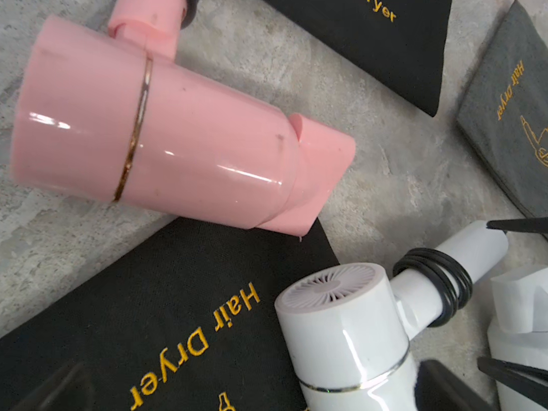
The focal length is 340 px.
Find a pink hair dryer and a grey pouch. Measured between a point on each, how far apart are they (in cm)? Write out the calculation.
Pink hair dryer: at (132, 131), depth ≈ 13.1 cm
Grey pouch: at (532, 129), depth ≈ 39.0 cm
Offset across the image ≈ 37.0 cm
Depth offset = 39.0 - 13.1 = 25.9 cm
Total distance = √(offset across the image² + depth offset²) = √(37.0² + 25.9²) = 45.2 cm
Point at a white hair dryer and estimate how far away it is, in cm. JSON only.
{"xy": [350, 316], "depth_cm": 17.9}
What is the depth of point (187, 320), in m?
0.193
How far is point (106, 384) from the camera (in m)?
0.171
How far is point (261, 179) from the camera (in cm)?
16.1
